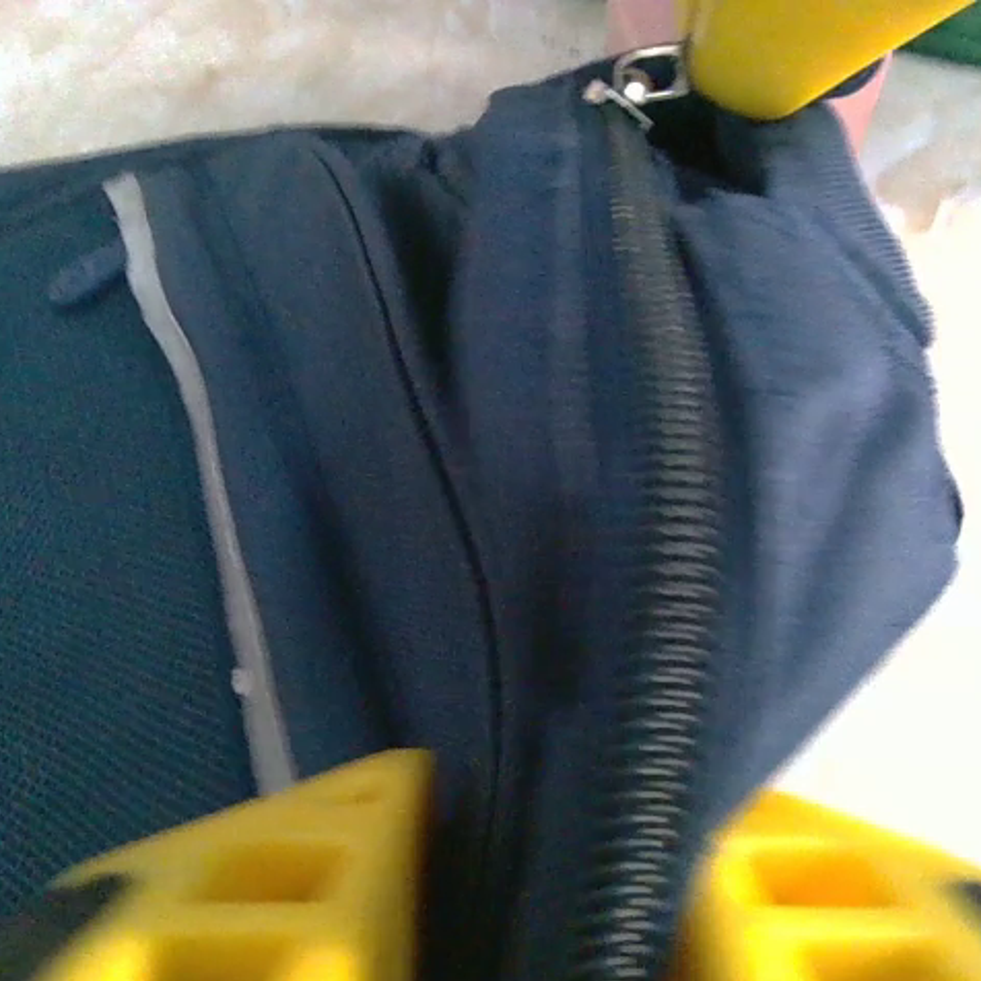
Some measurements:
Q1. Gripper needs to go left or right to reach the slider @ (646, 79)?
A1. right

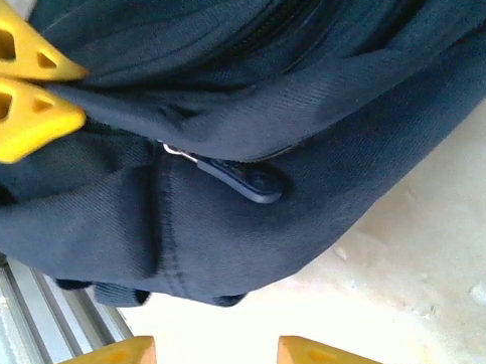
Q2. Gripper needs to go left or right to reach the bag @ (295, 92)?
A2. right

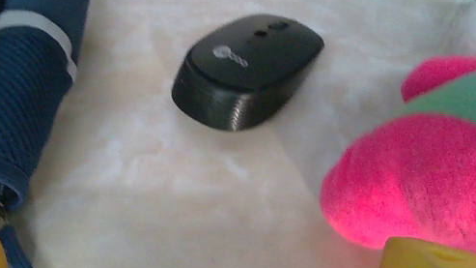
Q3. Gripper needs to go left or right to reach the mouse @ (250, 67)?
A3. right

